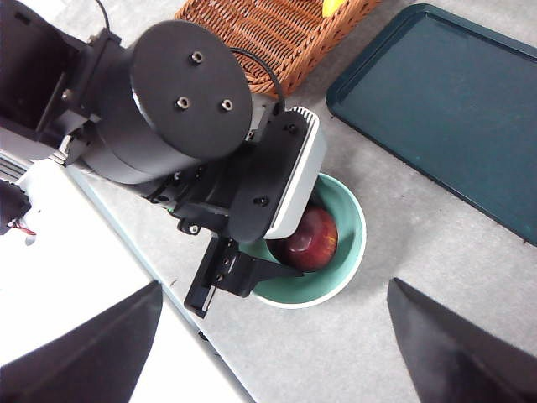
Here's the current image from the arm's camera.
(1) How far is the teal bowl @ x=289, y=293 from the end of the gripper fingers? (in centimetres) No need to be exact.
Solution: 19 cm
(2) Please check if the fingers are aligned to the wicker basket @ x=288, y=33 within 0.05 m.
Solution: nope
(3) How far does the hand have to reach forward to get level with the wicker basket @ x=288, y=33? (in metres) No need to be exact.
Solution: 0.41 m
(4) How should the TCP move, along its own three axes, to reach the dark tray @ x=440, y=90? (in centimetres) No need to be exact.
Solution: right: 17 cm, then up: 4 cm, then forward: 29 cm
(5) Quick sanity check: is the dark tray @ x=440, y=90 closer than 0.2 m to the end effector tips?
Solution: nope
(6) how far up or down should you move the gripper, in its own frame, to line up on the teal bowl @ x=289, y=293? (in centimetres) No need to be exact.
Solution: down: 11 cm
